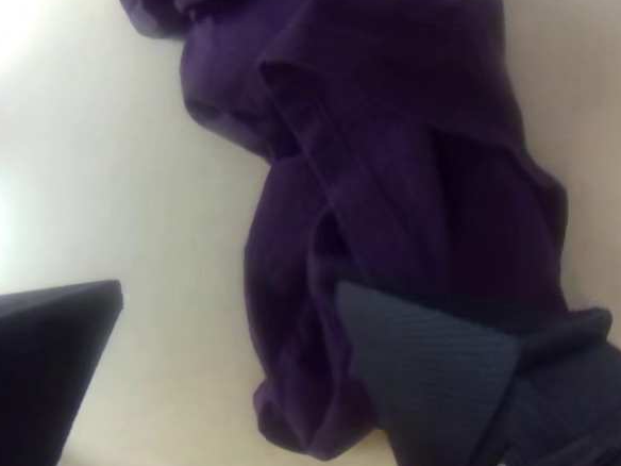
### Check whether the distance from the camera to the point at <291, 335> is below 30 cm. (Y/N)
Y

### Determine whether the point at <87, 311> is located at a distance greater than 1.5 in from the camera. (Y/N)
Y

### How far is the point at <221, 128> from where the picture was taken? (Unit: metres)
0.183 m from the camera.

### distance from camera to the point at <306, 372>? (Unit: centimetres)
Roughly 16.7 cm from the viewpoint.

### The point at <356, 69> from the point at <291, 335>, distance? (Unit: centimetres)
That's roughly 11.9 cm.

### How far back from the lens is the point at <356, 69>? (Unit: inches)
4.9 in.

